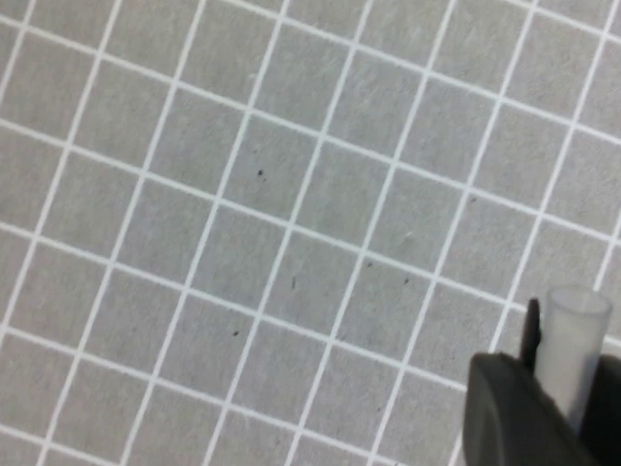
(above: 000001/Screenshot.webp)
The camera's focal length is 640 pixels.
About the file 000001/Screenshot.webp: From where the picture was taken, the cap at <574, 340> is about 0.097 metres away.
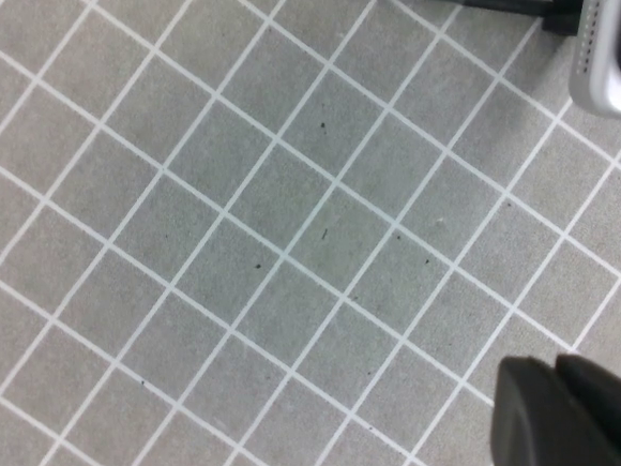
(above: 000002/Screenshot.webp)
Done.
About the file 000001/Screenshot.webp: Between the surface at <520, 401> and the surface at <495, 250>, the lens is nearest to the surface at <520, 401>.
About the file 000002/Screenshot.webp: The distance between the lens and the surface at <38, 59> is 0.325 metres.
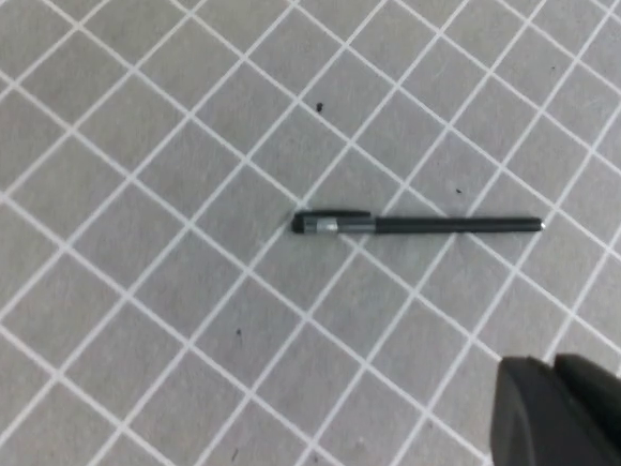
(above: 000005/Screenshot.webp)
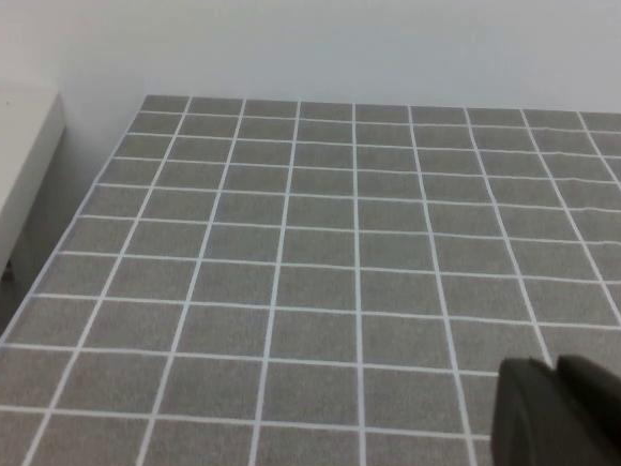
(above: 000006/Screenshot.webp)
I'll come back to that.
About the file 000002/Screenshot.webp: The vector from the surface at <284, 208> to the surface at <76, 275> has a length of 0.109 metres.
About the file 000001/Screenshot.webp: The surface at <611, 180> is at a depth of 0.327 metres.
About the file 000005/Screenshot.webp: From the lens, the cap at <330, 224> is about 0.346 metres away.
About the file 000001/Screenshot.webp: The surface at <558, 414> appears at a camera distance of 0.089 metres.
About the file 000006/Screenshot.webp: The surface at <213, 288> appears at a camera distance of 0.373 metres.
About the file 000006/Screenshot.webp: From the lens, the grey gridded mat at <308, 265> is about 0.396 metres away.
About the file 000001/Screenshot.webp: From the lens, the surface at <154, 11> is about 0.317 metres away.
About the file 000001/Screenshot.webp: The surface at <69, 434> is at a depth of 0.308 metres.
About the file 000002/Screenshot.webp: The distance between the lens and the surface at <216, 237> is 0.328 metres.
